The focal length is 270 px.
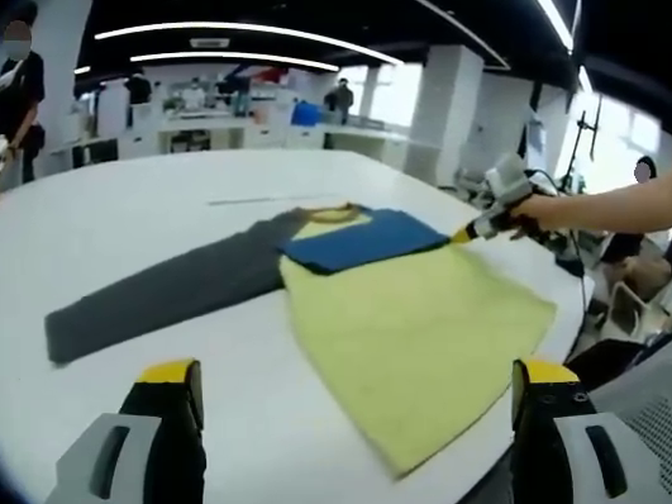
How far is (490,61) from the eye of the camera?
11.049 feet

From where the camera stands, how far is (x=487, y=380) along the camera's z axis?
21.3cm

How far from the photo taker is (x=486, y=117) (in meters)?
3.949

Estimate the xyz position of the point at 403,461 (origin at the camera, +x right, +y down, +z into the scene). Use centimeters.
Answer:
(4.5, 15.1, 14.5)

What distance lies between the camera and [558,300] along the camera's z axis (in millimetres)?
350

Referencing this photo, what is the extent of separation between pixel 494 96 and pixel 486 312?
206.54 inches

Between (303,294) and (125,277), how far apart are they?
9.14 inches

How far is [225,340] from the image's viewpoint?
0.741 feet

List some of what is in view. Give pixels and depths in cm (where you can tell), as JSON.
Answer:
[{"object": "mesh chair", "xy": [666, 389]}, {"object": "grey sleeve", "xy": [155, 296], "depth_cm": 24.8}, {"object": "brown collar", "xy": [330, 212], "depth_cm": 51.3}, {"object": "blue sleeve", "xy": [352, 241], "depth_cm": 41.4}, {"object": "white round table", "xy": [91, 224]}]

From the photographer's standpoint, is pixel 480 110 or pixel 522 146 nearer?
pixel 522 146

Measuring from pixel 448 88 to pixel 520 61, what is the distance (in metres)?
1.590

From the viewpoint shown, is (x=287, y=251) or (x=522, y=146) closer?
(x=287, y=251)

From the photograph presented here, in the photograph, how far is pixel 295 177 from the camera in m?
0.713

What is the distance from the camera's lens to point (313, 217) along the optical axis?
1.569 ft

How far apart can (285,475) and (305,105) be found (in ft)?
9.250

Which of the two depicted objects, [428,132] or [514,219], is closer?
[514,219]

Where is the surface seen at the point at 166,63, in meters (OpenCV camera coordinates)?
(-3.923, -4.149, 3.998)

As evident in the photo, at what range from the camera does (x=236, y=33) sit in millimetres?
4124
